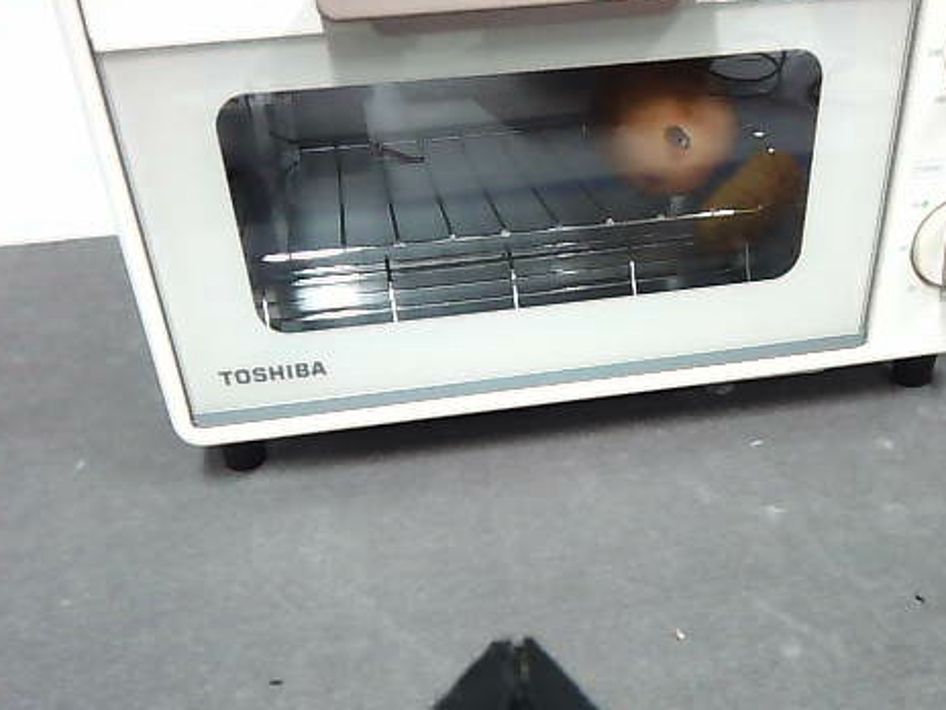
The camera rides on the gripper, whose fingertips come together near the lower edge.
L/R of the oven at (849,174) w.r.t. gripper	right
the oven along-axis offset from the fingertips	27.8 centimetres
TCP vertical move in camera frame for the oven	up
